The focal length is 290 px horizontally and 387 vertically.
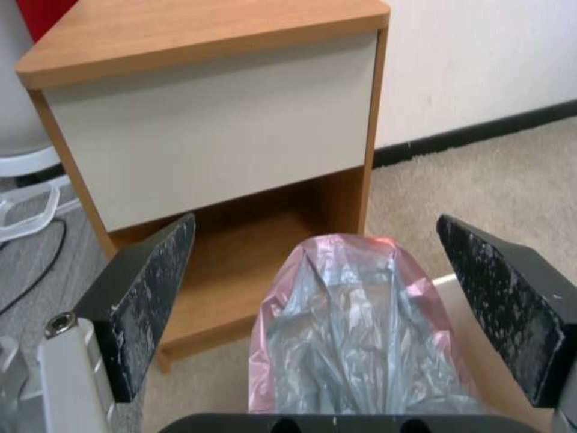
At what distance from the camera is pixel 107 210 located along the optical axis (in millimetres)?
355

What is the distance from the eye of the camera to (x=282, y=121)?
362mm

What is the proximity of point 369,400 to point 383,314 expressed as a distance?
2.41 inches

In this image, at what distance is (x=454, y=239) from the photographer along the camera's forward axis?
110 mm

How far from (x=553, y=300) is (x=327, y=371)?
21.4 centimetres

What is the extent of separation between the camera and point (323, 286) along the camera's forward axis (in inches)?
11.16

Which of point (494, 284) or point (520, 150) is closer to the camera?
point (494, 284)

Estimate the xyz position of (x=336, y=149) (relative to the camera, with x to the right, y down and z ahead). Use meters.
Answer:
(0.067, -0.069, 0.407)

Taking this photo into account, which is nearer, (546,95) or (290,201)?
(290,201)

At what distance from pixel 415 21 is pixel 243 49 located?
60.3 cm

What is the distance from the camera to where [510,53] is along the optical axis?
844mm

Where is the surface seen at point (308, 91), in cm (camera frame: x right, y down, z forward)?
(2.4, -11.2, 35.1)

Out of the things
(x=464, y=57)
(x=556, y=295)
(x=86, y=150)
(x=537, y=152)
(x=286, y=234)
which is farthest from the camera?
(x=537, y=152)

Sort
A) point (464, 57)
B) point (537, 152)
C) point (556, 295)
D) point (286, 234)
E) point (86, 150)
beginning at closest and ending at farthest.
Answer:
point (556, 295) < point (86, 150) < point (286, 234) < point (464, 57) < point (537, 152)

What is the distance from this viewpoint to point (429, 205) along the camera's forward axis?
82.0 cm

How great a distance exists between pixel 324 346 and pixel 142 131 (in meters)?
0.26

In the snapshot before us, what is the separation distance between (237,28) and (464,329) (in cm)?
36.2

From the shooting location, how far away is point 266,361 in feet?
0.79

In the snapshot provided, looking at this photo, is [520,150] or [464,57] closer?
[464,57]

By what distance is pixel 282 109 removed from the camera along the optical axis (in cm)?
35.3

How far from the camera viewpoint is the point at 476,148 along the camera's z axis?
96.9 cm

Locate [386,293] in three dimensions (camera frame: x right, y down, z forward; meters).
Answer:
(0.096, 0.057, 0.286)
